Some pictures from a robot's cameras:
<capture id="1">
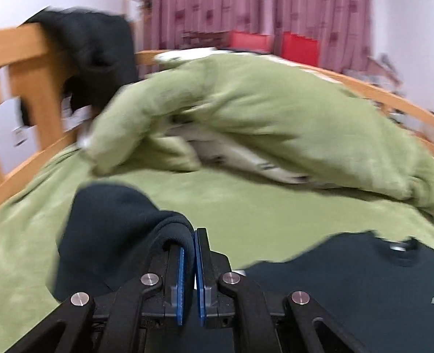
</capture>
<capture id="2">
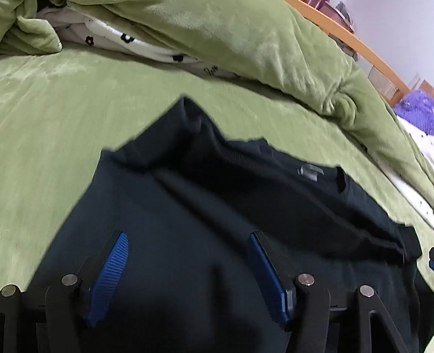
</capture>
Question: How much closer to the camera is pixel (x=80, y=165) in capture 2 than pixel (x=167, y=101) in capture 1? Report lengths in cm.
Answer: 23 cm

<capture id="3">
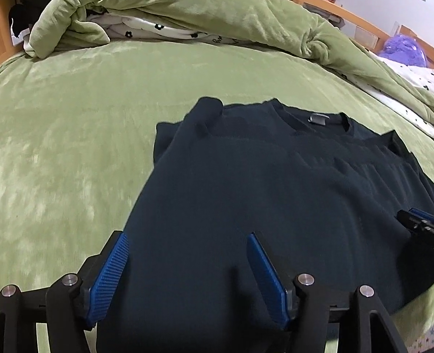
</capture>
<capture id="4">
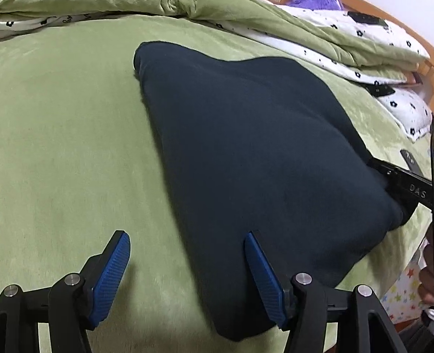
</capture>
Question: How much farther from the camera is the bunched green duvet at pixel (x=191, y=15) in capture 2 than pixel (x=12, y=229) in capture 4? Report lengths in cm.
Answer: 18 cm

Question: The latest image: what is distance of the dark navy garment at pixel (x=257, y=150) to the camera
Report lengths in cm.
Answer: about 17 cm

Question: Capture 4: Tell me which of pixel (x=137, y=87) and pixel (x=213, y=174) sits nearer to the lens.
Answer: pixel (x=213, y=174)

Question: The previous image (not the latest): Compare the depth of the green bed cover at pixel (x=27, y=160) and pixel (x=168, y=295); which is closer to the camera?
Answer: pixel (x=168, y=295)

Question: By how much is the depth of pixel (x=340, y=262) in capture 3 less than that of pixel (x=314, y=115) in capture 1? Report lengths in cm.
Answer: 26 cm

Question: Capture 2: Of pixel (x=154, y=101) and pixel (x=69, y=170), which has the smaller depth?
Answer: pixel (x=69, y=170)

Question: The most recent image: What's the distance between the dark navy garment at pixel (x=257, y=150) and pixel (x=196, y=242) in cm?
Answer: about 8 cm

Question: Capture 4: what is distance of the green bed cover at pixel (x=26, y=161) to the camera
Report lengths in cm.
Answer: about 16 cm

